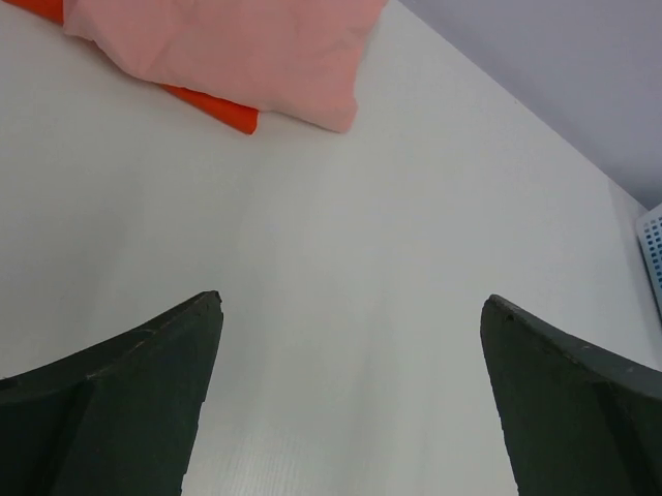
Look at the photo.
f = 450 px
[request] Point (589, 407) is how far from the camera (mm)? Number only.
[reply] 79
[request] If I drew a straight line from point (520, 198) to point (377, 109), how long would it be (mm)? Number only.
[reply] 233
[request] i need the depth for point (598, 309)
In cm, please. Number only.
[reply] 58.3
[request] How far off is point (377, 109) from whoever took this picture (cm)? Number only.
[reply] 47.1
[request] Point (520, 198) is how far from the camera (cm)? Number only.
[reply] 56.6
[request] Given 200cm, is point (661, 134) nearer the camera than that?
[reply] Yes
